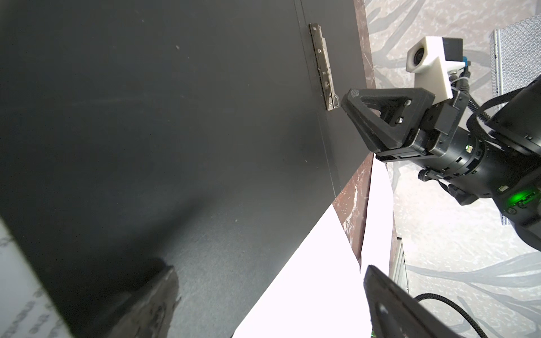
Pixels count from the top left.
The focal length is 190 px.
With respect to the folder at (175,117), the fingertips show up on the right side of the frame.
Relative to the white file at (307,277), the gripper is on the left.
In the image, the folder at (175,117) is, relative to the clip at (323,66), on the left.
